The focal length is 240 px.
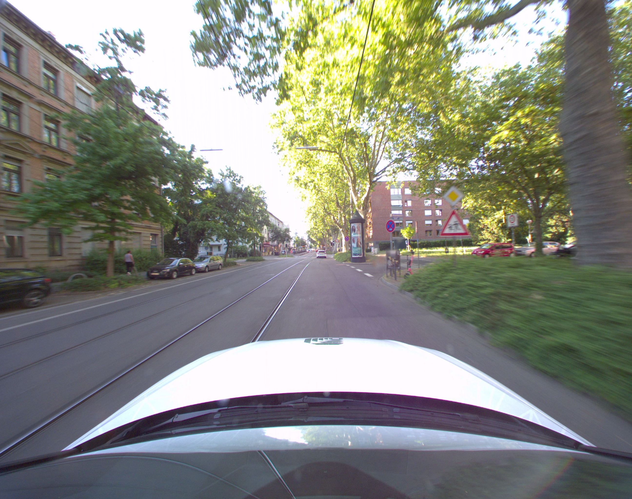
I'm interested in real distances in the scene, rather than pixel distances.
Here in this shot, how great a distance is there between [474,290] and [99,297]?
13.2 meters

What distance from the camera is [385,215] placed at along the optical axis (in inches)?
2729

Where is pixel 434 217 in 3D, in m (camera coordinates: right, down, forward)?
(33.62, -8.89, 69.66)

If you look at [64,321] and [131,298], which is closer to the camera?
[64,321]

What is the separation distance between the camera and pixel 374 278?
37.5 feet

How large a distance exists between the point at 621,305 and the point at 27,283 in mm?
14565

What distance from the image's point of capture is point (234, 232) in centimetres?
2700

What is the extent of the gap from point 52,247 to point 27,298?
10.2 metres

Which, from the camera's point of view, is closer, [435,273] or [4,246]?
[435,273]

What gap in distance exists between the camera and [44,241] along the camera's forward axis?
14407mm

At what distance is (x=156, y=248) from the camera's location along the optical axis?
2473cm

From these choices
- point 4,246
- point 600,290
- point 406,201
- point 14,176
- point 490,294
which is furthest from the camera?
point 406,201

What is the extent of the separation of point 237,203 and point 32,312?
20.8 metres

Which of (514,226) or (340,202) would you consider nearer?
(514,226)

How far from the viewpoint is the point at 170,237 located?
94.5 feet

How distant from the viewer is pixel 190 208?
1088 inches

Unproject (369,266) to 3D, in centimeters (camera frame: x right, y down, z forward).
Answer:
(395, 146, 1913)

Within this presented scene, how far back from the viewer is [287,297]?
24.6ft

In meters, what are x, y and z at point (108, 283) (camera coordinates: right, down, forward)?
(-10.54, 1.76, 11.76)

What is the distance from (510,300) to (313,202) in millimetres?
28299

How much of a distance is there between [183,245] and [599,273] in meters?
34.2

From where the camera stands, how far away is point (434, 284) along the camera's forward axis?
19.7 feet

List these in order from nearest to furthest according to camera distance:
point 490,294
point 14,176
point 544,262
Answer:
1. point 490,294
2. point 544,262
3. point 14,176
